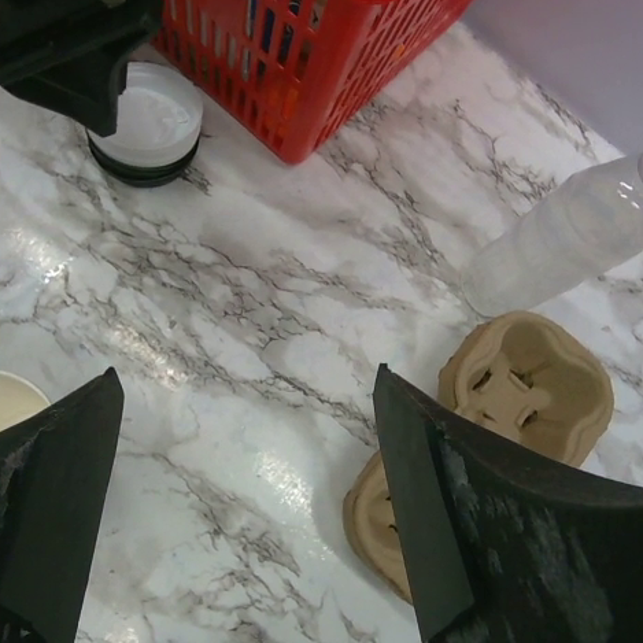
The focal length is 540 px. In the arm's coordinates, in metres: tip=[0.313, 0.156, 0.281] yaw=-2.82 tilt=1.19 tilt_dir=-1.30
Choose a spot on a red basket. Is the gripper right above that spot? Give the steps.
Red basket: pixel (289, 61)
Where the gripper would land: (216, 454)
Offset right in the picture: about 0.038 m
Offset up in the picture: about 0.240 m
Picture right, in the arm's axes = (cos(yaw), sin(yaw)) = (cos(-2.82), sin(-2.82)) = (-0.949, -0.316)
Picture up, in the arm's axes = (-sin(yaw), cos(yaw)) = (0.316, -0.949)
Move = offset right * picture right + offset up * picture up = 0.038 * (-0.949, -0.316) + 0.240 * (0.316, -0.949) = (0.040, -0.240) m
Target = tip + move = (0.313, 0.156) + (0.040, -0.240) = (0.353, -0.084) m
Distance to move = sqrt(0.040^2 + (-0.240)^2) = 0.243 m
Lined up (within 0.02 m)? 0.243 >= 0.02, so no
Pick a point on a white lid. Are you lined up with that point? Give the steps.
White lid: pixel (159, 102)
Where the gripper would land: (216, 454)
Offset right in the picture: about -0.054 m
Offset up in the picture: about 0.275 m
Picture right, in the arm's axes = (cos(yaw), sin(yaw)) = (cos(-2.82), sin(-2.82)) = (-0.949, -0.316)
Picture up, in the arm's axes = (-sin(yaw), cos(yaw)) = (0.316, -0.949)
Move = offset right * picture right + offset up * picture up = -0.054 * (-0.949, -0.316) + 0.275 * (0.316, -0.949) = (0.138, -0.244) m
Target = tip + move = (0.313, 0.156) + (0.138, -0.244) = (0.451, -0.088) m
Distance to move = sqrt(0.138^2 + (-0.244)^2) = 0.280 m
Lined up (within 0.02 m)? 0.280 >= 0.02, so no
